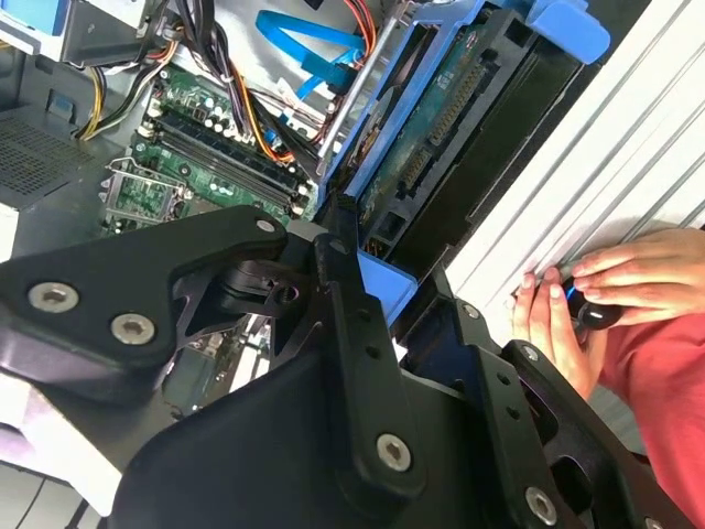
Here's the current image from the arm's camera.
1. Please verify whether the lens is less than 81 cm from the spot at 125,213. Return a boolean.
True
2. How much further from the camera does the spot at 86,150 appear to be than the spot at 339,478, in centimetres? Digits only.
32
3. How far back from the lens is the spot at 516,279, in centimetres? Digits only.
49
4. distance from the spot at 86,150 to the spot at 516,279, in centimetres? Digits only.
44
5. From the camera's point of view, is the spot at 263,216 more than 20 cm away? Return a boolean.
False
